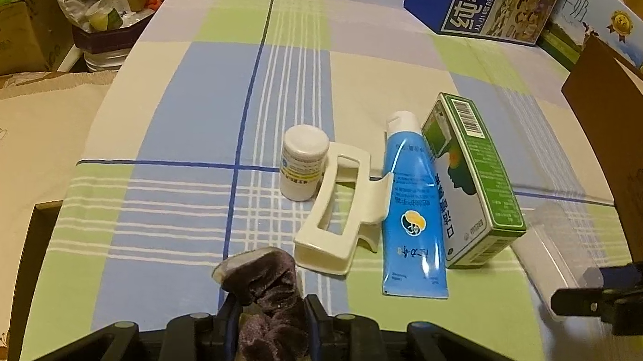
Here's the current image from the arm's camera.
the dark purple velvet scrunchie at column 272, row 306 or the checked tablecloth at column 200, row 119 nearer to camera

the dark purple velvet scrunchie

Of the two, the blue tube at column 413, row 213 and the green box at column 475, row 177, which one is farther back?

the blue tube

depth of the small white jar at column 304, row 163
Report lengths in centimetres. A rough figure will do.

20 centimetres

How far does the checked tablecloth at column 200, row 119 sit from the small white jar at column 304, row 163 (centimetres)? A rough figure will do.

11 centimetres

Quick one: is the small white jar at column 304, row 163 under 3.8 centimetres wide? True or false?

true

